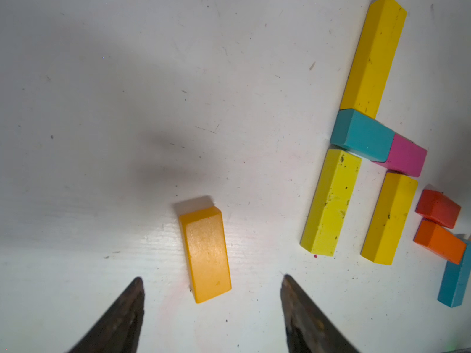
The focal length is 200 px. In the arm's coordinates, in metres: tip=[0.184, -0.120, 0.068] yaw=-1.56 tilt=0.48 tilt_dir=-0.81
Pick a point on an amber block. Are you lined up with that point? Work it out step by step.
Amber block: at (206, 253)
Spot straight below the gripper: (188, 241)
Gap right in the picture ≈ 0.013 m
Gap up in the picture ≈ -0.010 m
Picture right, in the arm's axes = (cos(yaw), sin(yaw)) = (cos(-1.56), sin(-1.56)) = (0.011, -1.000)
Picture up, in the arm's axes = (-sin(yaw), cos(yaw)) = (1.000, 0.011)
Move = gap right × picture right + gap up × picture up = 0.013 × (0.011, -1.000) + (-0.010) × (1.000, 0.011) = (-0.010, -0.013) m
Goal = tip + move = (0.184, -0.120) + (-0.010, -0.013) = (0.174, -0.133) m
Distance to move = √((-0.010)² + (-0.013)²) = 0.016 m
Lined up (within 0.02 m)? 0.016 < 0.02, so yes
